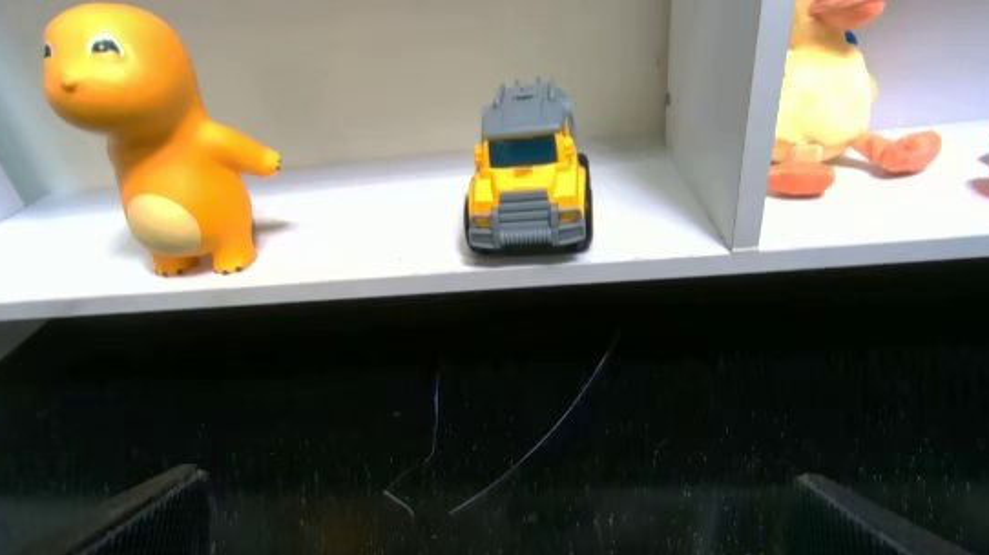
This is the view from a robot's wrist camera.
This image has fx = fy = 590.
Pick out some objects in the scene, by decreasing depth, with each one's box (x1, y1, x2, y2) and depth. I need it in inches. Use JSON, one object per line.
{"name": "yellow plush duck", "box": [770, 0, 942, 197], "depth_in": 12.6}
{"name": "yellow toy truck", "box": [463, 80, 593, 254], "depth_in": 10.8}
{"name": "orange dinosaur figurine", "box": [44, 4, 281, 276], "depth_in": 10.0}

